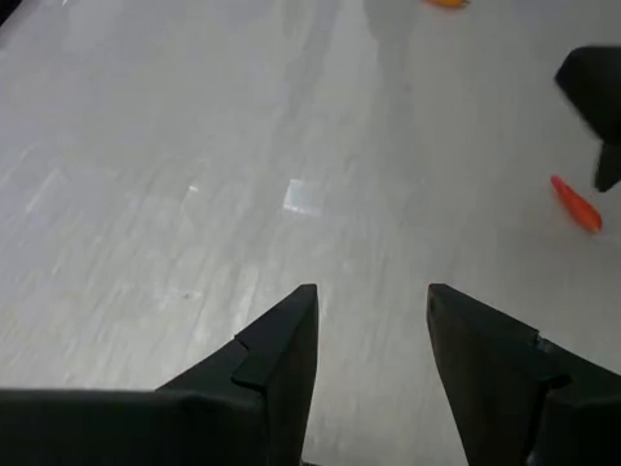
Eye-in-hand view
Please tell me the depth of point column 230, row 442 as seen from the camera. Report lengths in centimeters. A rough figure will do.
4 cm or so.
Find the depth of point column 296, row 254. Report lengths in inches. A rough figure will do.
Approximately 13 in.
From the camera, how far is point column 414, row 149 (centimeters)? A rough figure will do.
That's 38 cm.
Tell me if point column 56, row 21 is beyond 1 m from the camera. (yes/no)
No
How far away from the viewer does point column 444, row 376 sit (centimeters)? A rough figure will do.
The camera is 9 cm from point column 444, row 376.
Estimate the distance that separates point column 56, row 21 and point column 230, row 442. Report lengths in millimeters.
The distance is about 508 mm.
